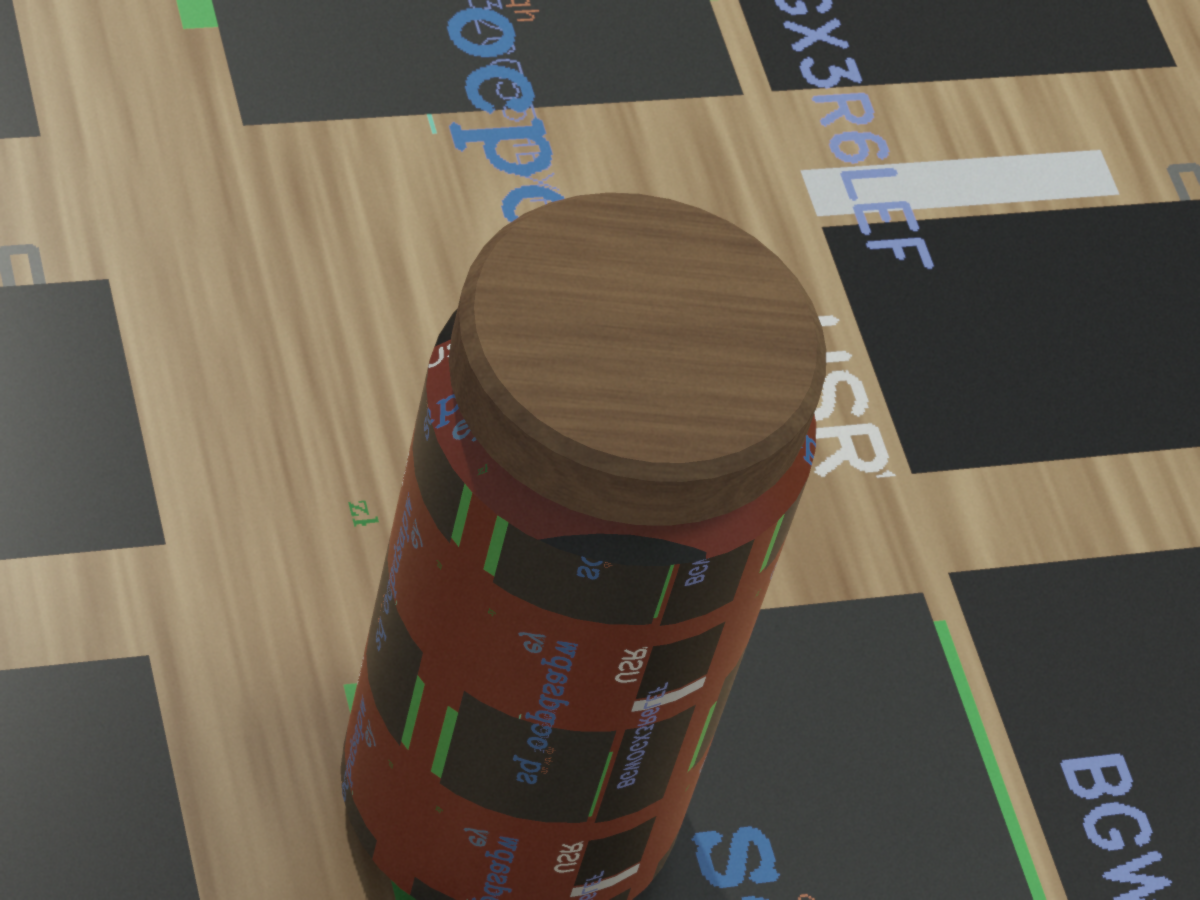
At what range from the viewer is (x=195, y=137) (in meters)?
0.749

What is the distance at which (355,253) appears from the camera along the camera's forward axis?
73.8cm

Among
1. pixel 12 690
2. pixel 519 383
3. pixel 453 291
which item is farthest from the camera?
pixel 453 291

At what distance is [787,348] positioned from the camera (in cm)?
56.0

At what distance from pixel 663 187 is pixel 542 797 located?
0.196 meters

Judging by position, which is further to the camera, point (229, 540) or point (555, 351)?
point (229, 540)

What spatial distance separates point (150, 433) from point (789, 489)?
17.7 centimetres

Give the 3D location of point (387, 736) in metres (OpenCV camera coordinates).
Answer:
(-0.036, 0.049, 0.618)

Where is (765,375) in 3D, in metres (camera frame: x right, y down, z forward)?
(0.025, -0.011, 0.556)

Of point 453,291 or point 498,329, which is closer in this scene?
point 498,329

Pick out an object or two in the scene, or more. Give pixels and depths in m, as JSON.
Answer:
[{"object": "jar", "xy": [579, 549], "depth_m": 0.554}]

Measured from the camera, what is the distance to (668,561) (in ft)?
1.822

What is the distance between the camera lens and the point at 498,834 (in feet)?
2.019

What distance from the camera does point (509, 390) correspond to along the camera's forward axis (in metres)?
0.545

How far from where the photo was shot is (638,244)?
1.863 feet

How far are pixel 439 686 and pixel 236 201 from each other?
0.178m

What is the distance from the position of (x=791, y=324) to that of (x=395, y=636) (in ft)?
0.294

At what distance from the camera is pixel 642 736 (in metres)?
0.595
